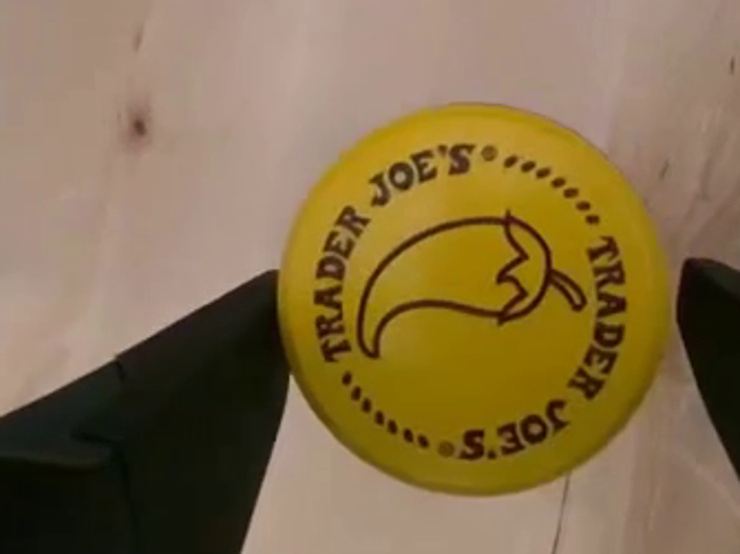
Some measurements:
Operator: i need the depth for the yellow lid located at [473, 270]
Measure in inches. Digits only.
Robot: 3.2
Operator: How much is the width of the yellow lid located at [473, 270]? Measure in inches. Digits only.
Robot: 1.8
